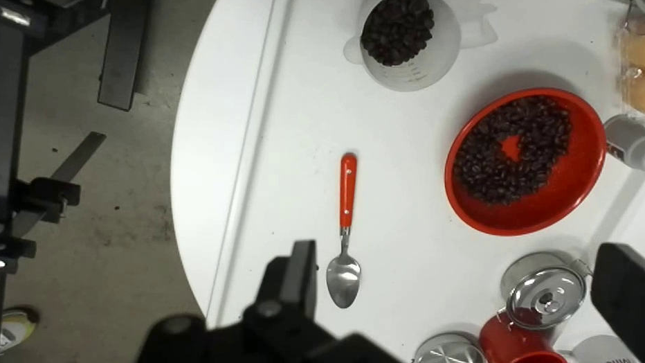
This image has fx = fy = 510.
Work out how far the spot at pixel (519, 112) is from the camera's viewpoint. 49.6 centimeters.
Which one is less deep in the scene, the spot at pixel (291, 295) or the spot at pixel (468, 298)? The spot at pixel (291, 295).
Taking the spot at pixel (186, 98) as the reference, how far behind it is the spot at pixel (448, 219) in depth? 8.7 centimeters.
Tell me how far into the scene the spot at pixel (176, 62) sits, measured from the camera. 136.9 centimeters.
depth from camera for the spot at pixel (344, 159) 52.7 centimeters.
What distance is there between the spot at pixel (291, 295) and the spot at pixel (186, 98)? 40.1 centimeters.
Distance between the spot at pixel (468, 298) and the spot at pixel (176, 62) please 103.4 centimeters.
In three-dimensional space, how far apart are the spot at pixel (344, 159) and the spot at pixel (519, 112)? 18.1 centimeters.
